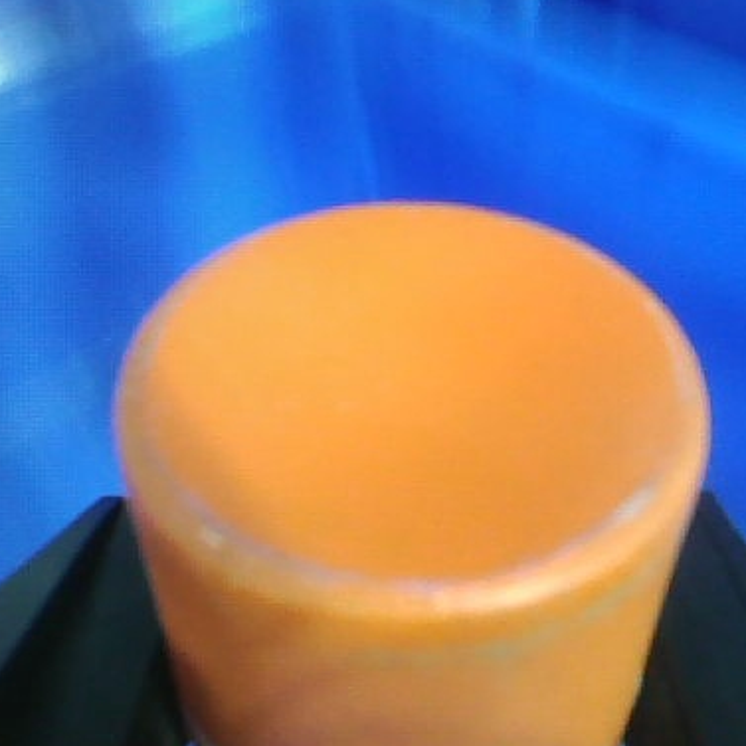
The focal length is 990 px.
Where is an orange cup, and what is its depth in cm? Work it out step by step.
Location: (414, 422)
Edges: (131, 500), (693, 500)
Size in the image = 693 - 131 = 562 px
Physical size: about 4.3 cm
Depth = focal length * physical size / size in the image = 990 * 4.3 / 562 = 7.6 cm
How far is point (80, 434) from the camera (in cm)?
41.8
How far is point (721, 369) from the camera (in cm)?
31.0
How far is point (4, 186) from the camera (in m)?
0.389
